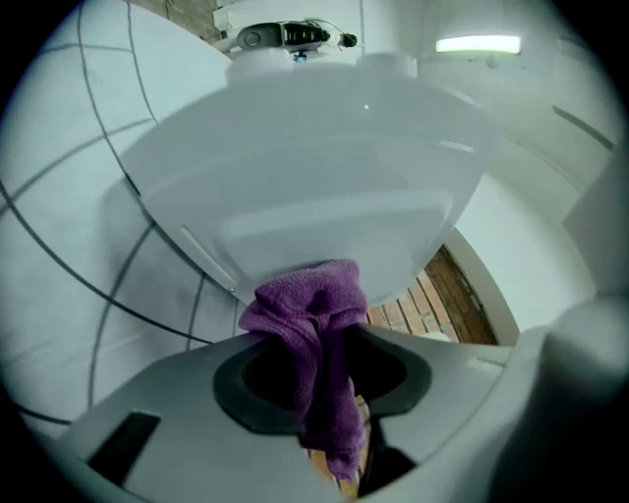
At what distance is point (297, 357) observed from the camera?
7.5 centimetres

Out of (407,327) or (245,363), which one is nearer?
(245,363)

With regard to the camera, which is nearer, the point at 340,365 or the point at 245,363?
the point at 245,363

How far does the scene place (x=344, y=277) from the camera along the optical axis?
0.096 meters

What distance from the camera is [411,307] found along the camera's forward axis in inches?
17.28

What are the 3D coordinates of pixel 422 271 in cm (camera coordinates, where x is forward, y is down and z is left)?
(51.8, 8.5, -41.9)

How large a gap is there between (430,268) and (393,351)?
640 mm

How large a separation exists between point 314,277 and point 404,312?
0.485 metres

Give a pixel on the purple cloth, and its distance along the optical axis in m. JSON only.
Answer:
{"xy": [313, 325], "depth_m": 0.083}

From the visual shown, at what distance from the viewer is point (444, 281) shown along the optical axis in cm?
47.7

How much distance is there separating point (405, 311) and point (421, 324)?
2.70 inches

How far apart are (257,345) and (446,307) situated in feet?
2.061

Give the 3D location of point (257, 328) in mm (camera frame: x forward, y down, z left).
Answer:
(74, 44, 33)

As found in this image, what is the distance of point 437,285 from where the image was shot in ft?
1.546

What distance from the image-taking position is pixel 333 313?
0.287ft

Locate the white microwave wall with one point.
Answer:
(315,177)

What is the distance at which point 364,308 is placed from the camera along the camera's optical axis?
9.4 centimetres

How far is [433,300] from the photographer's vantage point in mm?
440
